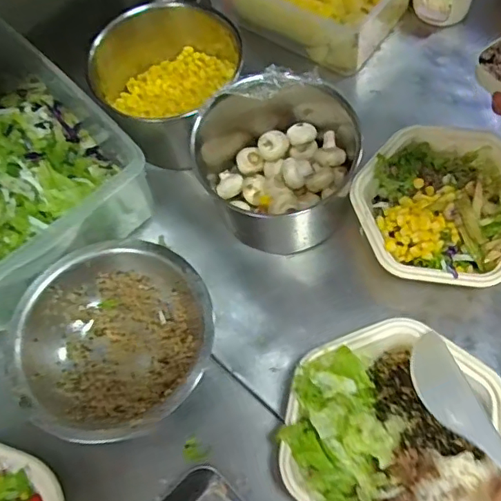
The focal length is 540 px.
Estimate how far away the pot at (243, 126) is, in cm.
61.1
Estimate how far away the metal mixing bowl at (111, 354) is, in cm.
55.1
